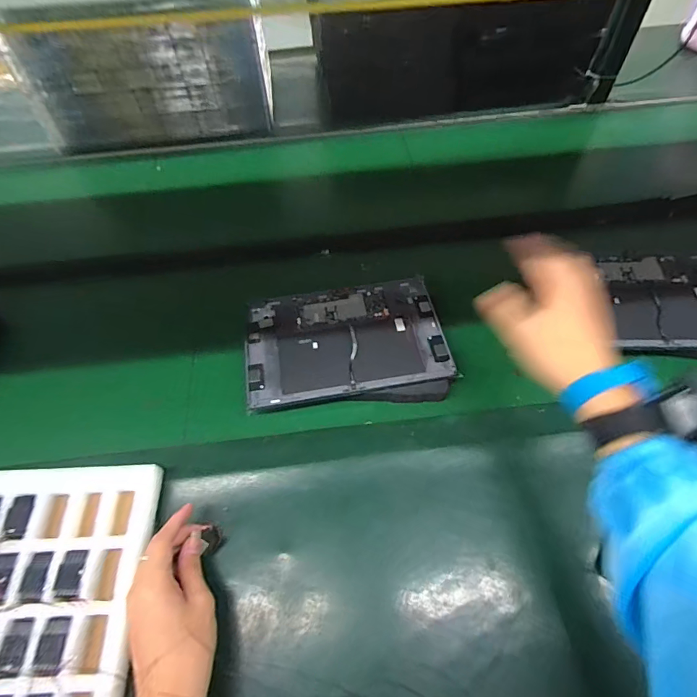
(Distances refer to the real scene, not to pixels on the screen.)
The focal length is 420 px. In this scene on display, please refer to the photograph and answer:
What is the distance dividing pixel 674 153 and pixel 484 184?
45.5 centimetres

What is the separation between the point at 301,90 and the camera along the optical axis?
1054 millimetres

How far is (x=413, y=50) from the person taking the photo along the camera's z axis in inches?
31.91

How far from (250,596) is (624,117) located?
1.121 m

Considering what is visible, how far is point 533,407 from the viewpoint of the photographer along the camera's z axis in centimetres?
49.0

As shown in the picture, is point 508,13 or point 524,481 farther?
point 508,13

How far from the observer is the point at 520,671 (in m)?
0.365

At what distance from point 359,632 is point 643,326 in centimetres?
48.8

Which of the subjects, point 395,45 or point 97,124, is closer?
point 395,45

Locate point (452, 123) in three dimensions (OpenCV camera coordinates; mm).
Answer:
(232, -503, 932)

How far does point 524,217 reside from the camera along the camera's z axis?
69.5 centimetres

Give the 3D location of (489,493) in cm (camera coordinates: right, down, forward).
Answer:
(15.0, 15.4, 44.3)

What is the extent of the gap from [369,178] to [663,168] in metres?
0.721

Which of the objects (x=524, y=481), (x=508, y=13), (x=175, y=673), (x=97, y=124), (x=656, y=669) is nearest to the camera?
(x=656, y=669)

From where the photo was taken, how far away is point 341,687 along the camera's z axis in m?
0.369

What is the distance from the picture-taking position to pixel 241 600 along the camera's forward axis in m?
0.400

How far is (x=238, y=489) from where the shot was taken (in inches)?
17.64

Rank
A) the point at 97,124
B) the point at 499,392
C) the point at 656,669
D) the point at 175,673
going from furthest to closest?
the point at 97,124 → the point at 499,392 → the point at 175,673 → the point at 656,669

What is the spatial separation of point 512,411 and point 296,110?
95.6 cm

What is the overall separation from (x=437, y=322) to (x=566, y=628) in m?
0.342

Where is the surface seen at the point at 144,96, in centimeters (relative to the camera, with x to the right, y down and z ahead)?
(-39.3, -48.7, 80.6)

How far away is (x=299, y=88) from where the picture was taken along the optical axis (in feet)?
3.431

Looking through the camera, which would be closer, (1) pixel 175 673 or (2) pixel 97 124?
(1) pixel 175 673
